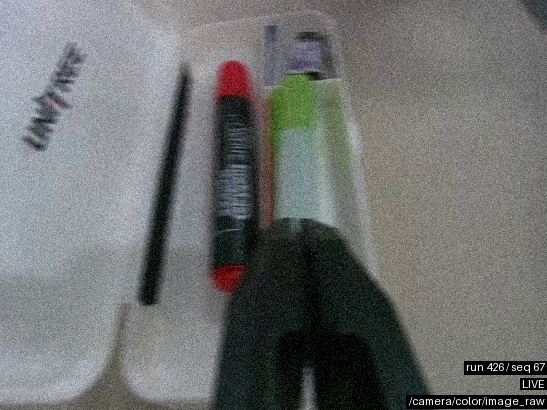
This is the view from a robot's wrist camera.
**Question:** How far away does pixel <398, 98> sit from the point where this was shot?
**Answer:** About 169 millimeters

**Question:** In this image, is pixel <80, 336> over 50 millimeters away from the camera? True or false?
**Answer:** True

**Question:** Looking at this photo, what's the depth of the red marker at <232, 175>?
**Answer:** About 135 millimeters

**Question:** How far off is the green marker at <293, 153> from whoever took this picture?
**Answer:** About 131 millimeters

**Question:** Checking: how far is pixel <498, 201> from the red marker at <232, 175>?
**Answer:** About 108 millimeters

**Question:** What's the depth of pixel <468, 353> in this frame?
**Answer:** About 109 millimeters

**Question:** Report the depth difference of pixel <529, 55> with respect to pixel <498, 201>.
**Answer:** About 36 millimeters

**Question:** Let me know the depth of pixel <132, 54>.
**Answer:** About 163 millimeters

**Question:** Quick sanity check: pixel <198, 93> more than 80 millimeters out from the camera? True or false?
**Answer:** True

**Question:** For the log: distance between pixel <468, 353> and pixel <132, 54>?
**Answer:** About 189 millimeters

